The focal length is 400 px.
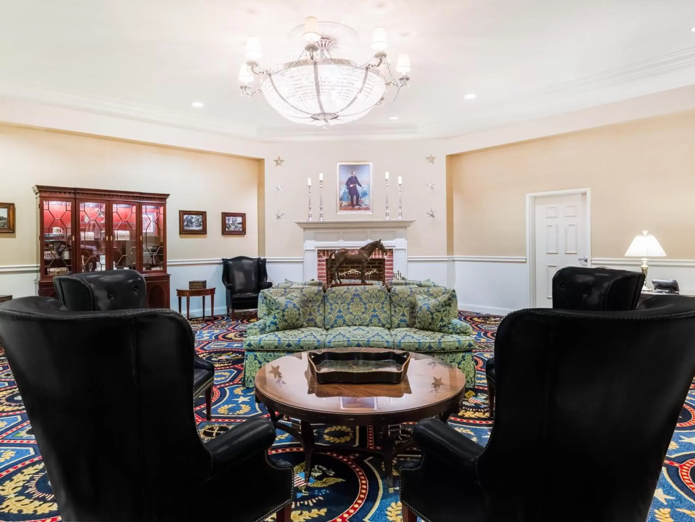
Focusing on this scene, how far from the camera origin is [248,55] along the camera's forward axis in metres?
3.34

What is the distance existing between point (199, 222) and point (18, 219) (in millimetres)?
2389

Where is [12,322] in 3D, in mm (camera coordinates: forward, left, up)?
(1006, 844, -156)

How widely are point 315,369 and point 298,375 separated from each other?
14 centimetres

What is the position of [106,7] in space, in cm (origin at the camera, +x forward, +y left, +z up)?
(331, 199, 210)

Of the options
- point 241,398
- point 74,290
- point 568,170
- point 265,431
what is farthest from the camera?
point 568,170

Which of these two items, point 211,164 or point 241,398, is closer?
point 241,398

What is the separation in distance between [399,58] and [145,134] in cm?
426

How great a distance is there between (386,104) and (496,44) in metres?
2.02

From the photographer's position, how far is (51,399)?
1036 mm

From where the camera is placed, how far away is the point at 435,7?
3.40 m

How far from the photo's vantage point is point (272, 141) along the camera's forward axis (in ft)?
23.4

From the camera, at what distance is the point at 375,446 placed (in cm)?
238

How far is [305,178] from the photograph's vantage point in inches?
279

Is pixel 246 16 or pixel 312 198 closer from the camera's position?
pixel 246 16

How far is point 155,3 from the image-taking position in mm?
3268

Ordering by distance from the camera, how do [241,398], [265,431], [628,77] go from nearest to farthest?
[265,431], [241,398], [628,77]

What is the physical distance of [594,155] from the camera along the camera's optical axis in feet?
19.0

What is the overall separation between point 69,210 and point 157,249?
1212mm

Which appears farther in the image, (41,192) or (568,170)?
(568,170)

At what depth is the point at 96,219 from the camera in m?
5.42

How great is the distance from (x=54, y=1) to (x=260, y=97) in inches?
103

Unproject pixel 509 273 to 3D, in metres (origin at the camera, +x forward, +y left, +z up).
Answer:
(6.71, -2.68, -0.21)
